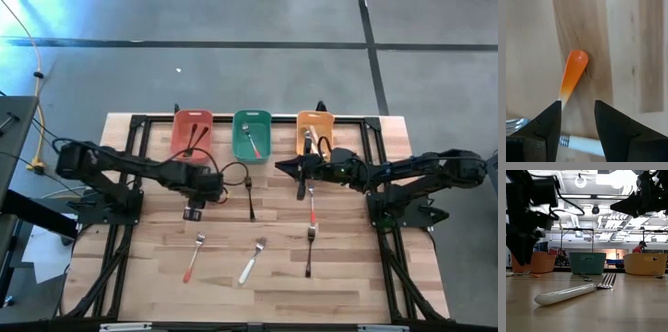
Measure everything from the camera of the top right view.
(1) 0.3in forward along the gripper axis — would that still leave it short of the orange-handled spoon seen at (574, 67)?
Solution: Yes
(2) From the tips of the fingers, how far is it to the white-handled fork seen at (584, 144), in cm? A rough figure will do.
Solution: 4
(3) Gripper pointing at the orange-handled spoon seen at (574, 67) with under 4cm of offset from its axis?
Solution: Yes
